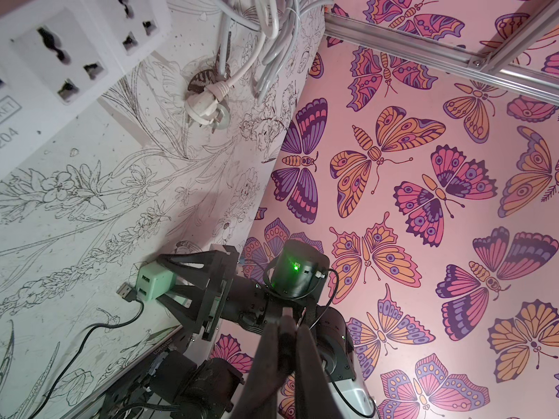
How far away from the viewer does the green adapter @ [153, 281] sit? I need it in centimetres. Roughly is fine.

30 centimetres

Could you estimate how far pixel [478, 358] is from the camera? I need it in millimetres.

577 millimetres

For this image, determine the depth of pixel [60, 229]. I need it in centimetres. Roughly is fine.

20 centimetres

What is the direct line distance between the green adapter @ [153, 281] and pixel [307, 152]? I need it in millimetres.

496 millimetres

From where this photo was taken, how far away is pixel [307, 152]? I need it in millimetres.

667 millimetres

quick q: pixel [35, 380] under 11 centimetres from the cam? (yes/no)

no

